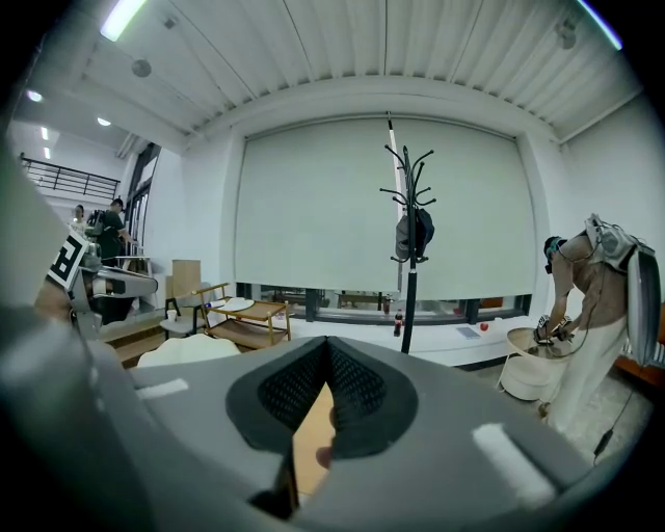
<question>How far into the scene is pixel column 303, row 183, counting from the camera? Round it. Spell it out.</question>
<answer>One hundred forty-four centimetres.</answer>
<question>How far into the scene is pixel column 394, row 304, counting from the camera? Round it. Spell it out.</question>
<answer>One hundred forty centimetres.</answer>
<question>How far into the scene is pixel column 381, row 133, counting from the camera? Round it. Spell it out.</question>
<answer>One hundred twenty-seven centimetres.</answer>
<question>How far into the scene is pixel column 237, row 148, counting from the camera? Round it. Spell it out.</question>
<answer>One hundred forty-nine centimetres.</answer>
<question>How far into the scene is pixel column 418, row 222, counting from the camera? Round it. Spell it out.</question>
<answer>Seventy-nine centimetres.</answer>
